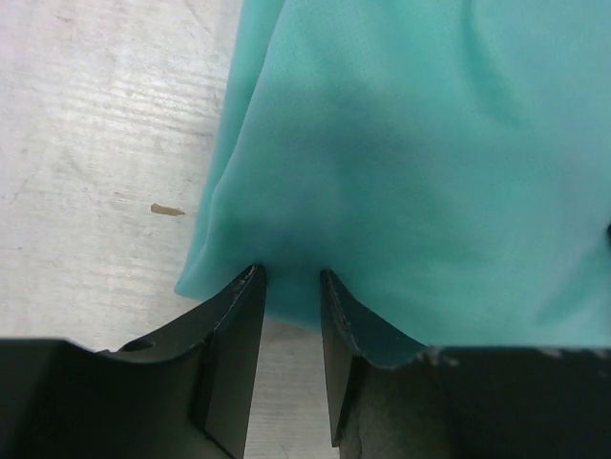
left or right for the teal cloth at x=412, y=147
From what I can see, right.
How far must you still advance to be level with the teal cloth? A rough figure will do.
Still 30 mm.
